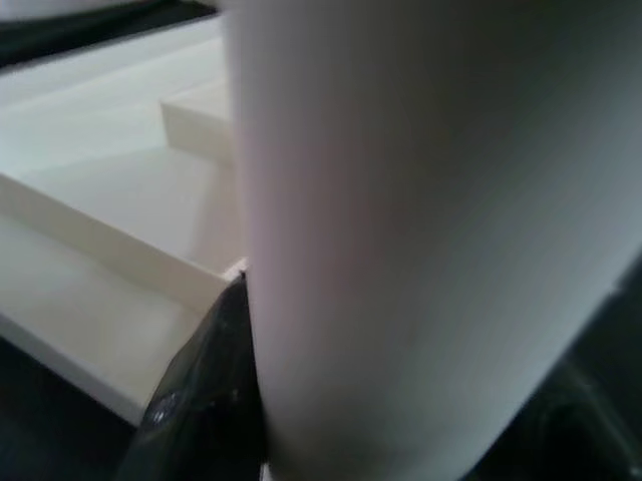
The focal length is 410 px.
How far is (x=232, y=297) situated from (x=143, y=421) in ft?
0.07

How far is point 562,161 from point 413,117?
0.058 feet

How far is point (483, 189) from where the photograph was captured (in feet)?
0.15

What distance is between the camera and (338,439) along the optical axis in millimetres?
57

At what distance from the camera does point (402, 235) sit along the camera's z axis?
0.159 feet

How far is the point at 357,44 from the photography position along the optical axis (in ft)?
0.13

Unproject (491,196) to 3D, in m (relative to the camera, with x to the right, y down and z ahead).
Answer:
(0.019, -0.004, 0.046)

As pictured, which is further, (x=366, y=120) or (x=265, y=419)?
(x=265, y=419)

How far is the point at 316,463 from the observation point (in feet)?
0.20

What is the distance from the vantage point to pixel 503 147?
0.04 m

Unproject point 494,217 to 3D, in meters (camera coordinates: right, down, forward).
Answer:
(0.020, -0.002, 0.047)

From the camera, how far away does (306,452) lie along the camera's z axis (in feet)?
0.20

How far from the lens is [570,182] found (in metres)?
0.05

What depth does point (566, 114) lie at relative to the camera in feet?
0.14

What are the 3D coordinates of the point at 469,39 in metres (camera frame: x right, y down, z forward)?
(0.014, -0.019, 0.038)

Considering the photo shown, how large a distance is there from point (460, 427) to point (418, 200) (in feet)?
0.11

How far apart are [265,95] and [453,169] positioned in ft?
0.08

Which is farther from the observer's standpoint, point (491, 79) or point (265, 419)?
point (265, 419)
